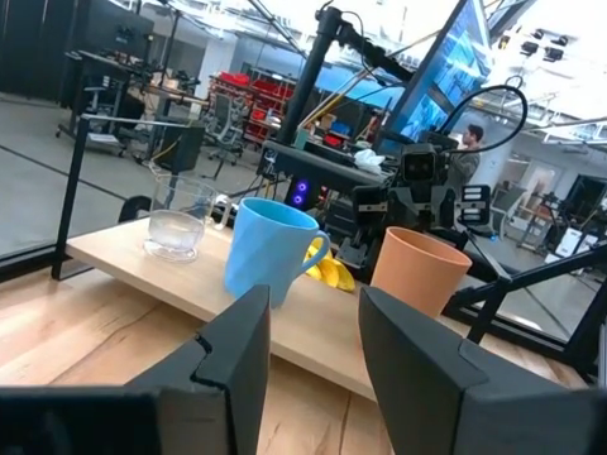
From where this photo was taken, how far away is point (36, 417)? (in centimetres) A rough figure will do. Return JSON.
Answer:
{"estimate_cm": 3}
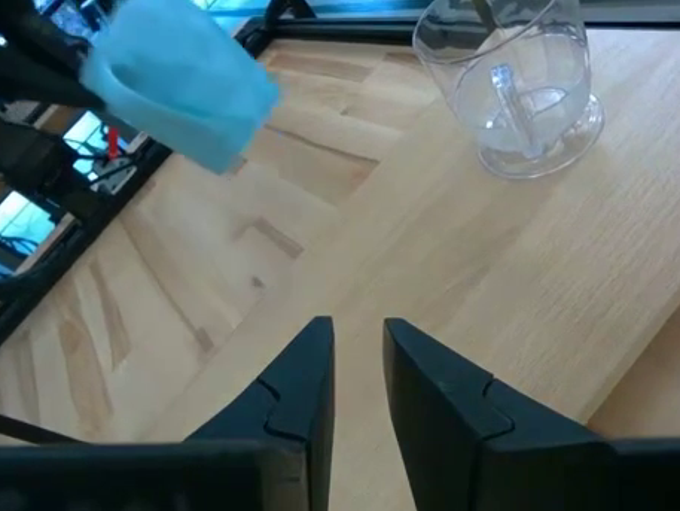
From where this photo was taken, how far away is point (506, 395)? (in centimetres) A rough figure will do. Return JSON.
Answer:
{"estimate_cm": 7}
